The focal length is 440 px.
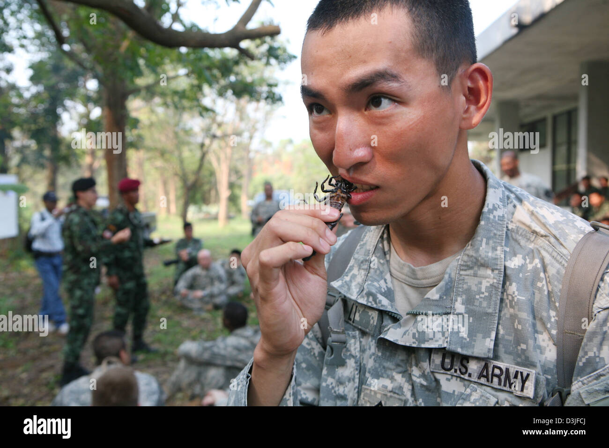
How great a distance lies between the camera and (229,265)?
10.1 m

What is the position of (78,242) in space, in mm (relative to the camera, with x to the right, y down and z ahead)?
(-3139, 250, 6090)

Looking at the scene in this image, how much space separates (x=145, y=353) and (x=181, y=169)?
15444 mm

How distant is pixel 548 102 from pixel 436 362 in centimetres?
1355

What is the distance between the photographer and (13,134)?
23.6 metres

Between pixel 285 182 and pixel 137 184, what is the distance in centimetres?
3732

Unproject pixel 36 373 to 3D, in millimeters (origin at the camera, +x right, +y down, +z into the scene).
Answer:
(-3873, 2158, 6344)

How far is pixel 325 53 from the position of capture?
1.40 m

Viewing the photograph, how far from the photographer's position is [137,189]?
663 cm

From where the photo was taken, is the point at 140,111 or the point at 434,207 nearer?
the point at 434,207

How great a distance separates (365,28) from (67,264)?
6081mm

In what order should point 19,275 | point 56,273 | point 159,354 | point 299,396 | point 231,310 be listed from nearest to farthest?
1. point 299,396
2. point 231,310
3. point 159,354
4. point 56,273
5. point 19,275

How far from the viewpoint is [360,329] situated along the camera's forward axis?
5.58 ft

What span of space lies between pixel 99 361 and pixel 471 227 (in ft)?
15.6

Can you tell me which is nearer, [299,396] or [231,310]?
[299,396]

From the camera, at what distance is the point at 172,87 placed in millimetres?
14906

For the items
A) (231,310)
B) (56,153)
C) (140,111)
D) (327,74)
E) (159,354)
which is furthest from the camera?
(140,111)

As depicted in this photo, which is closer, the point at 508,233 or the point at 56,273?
the point at 508,233

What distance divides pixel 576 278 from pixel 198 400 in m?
4.90

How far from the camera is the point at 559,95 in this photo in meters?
11.8

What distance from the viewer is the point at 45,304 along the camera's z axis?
8.04 m

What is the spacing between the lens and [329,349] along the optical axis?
1665mm

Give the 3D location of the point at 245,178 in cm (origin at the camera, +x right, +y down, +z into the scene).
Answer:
(-483, -375, 3600)
